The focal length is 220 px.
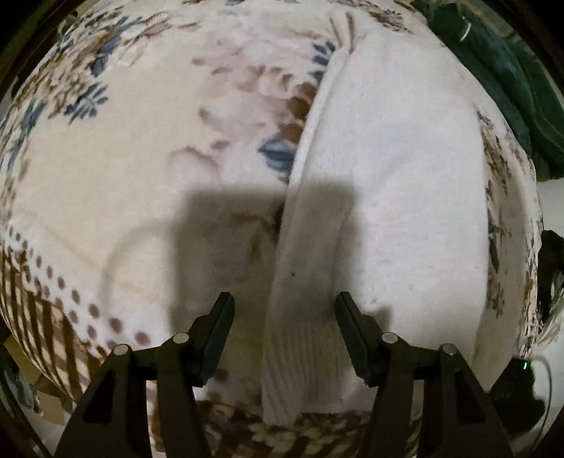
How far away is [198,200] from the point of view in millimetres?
125

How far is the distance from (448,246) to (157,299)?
23.9 cm

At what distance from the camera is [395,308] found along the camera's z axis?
0.142 metres

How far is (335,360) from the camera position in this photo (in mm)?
126

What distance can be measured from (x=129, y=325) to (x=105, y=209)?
3.06 inches

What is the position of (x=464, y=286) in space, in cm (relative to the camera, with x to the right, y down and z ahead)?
(18.5, 4.7, 15.7)

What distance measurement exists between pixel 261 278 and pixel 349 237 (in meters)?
0.063

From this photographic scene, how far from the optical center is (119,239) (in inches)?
4.32

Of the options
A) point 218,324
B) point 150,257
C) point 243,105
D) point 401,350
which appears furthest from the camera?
point 243,105

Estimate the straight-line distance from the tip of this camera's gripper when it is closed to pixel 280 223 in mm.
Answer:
45

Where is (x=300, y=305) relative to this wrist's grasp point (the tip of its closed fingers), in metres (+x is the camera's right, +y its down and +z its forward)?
(0.011, 0.004, -0.007)

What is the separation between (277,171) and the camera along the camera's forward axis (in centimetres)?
13.9

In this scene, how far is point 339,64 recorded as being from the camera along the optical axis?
0.153 metres

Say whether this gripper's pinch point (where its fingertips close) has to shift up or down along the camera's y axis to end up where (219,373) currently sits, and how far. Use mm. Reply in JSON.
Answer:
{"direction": "down", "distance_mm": 52}

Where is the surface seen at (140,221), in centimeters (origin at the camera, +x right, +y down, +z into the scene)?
(-8.8, -1.2, 11.5)

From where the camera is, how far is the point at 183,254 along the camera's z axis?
120 mm

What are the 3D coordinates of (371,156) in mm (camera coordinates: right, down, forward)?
(68, -63, 145)

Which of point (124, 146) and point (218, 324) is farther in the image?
point (124, 146)

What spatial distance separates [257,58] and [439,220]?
0.730ft

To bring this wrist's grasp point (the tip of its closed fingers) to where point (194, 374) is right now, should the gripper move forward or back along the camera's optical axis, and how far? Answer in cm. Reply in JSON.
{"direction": "back", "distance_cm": 6.9}

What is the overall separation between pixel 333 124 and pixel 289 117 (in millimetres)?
34

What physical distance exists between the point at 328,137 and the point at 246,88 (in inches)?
3.06

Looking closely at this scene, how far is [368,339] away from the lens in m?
0.076

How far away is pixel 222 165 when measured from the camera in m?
0.130

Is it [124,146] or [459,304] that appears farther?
[459,304]

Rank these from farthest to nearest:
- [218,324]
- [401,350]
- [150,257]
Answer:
[150,257] → [218,324] → [401,350]

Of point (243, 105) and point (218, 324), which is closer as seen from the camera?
point (218, 324)
